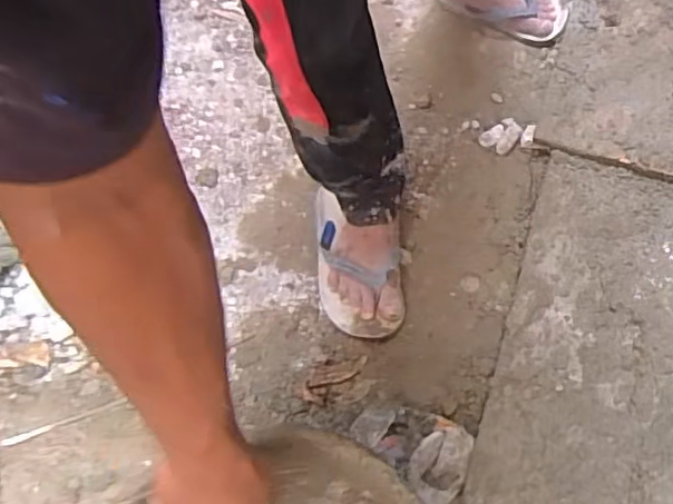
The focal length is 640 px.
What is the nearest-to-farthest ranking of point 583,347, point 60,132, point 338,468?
point 60,132 → point 338,468 → point 583,347

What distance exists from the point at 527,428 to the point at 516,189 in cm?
36.5

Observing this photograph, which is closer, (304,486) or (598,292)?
(304,486)

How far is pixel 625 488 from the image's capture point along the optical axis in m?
0.684

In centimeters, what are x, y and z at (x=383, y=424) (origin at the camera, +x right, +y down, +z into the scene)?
(6.3, 21.2, 79.9)

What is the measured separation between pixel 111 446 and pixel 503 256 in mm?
554

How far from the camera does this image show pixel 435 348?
86.7 centimetres

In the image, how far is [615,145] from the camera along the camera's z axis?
2.915ft

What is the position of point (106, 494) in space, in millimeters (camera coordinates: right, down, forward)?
(-258, 285, 839)

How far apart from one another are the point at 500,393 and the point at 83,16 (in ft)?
2.196

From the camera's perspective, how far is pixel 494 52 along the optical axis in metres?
1.102

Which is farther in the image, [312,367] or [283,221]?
[283,221]

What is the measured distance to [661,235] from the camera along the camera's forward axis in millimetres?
831

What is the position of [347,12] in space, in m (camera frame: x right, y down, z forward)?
(0.012, -0.203, 0.552)

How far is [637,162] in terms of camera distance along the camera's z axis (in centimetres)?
87.3

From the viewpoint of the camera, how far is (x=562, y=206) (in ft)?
2.876

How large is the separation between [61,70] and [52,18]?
2.0cm

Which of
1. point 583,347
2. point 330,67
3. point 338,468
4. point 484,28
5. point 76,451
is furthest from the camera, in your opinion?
point 484,28

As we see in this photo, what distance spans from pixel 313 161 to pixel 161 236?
0.389m

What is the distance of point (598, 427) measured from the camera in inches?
29.11

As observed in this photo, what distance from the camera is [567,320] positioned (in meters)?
0.801

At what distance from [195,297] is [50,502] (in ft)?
1.875
